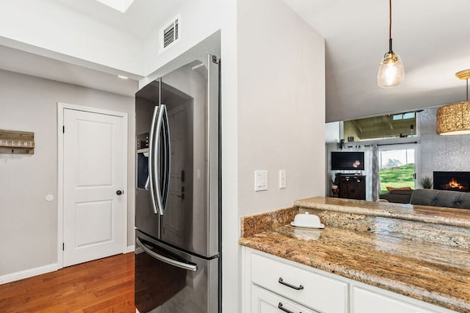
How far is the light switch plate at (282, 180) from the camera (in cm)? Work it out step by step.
Opposite edges: (282, 169), (282, 189)
Actual span ≈ 12.5 cm
Apparent span = 189 − 169 = 20 px
Focal length ≈ 250 px
Depth = focal length × actual span / apparent span = 250 × 12.5 / 20 = 156.2 cm
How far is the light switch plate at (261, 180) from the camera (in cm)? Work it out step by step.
Opposite edges: (260, 170), (260, 191)
Actual span ≈ 12.3 cm
Apparent span = 191 − 170 = 21 px
Depth = focal length × actual span / apparent span = 250 × 12.3 / 21 = 146.4 cm
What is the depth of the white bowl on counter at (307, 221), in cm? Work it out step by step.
Opposite edges: (290, 223), (324, 225)
Actual span ≈ 21.3 cm
Apparent span = √((324 − 290)² + (225 − 223)²) = 34 px
Depth = focal length × actual span / apparent span = 250 × 21.3 / 34 = 156.6 cm
